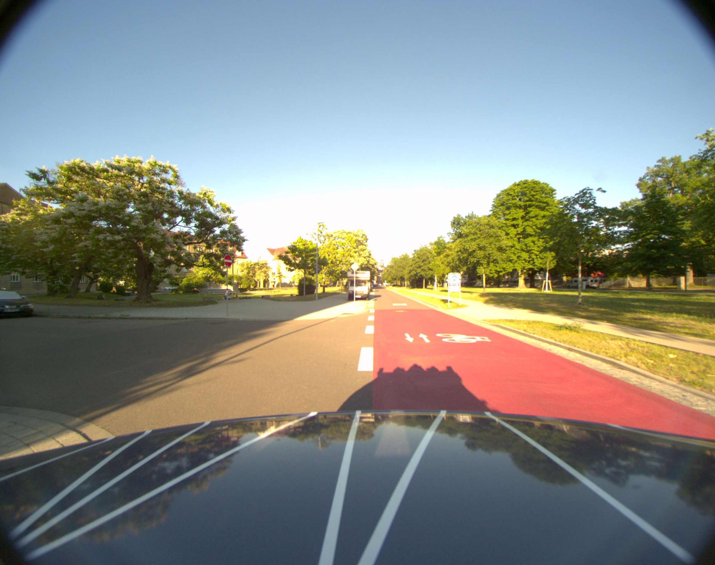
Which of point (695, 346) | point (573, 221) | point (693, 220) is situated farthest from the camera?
point (693, 220)

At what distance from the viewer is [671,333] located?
7061 millimetres

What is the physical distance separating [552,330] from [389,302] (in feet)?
45.2

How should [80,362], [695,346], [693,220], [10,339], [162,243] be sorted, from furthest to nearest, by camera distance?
[693,220], [162,243], [10,339], [695,346], [80,362]

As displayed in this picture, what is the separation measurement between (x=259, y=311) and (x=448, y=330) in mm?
10767

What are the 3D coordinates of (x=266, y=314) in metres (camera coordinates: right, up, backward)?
(-4.85, -1.56, -13.15)

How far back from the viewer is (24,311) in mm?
12503

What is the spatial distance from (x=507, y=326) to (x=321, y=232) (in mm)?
28360

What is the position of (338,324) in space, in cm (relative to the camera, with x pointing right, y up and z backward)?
(-86, -164, -1057)

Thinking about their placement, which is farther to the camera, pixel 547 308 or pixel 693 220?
pixel 693 220

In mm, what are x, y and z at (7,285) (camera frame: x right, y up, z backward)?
(-66738, 44, -47680)

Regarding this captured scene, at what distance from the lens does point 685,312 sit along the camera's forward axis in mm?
10292

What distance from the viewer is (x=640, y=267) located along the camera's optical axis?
30.8 meters

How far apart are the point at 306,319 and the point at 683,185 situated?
205ft

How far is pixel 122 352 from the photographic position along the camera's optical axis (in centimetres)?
619

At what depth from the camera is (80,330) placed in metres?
9.22

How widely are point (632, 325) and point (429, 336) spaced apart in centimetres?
691

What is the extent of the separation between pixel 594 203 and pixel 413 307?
10.5 m

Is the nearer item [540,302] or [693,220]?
[540,302]

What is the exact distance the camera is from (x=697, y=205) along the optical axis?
18439 millimetres

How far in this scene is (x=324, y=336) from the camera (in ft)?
25.7

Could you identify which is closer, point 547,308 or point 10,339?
point 10,339

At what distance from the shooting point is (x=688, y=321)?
8.11 metres
